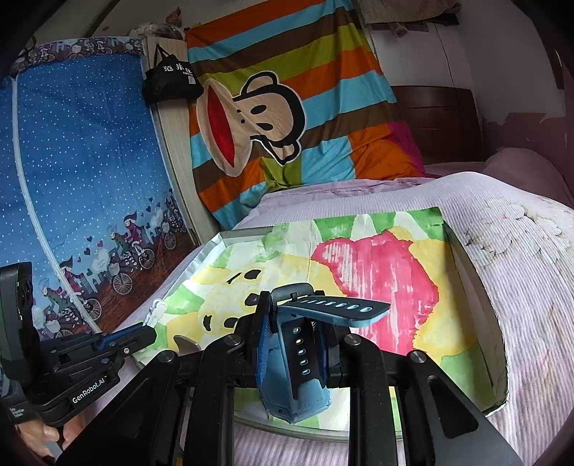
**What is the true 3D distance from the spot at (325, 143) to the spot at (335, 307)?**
Approx. 118.0cm

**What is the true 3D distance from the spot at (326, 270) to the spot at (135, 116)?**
Approx. 114.8cm

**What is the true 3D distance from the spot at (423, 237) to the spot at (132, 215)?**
Approx. 101.6cm

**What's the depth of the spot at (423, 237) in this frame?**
Approx. 24.2cm

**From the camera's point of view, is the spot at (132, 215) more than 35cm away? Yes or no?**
Yes

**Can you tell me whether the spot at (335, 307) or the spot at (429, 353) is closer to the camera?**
The spot at (335, 307)

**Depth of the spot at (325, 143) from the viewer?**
Approx. 110.6cm

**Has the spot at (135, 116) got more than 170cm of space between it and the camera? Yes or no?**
No

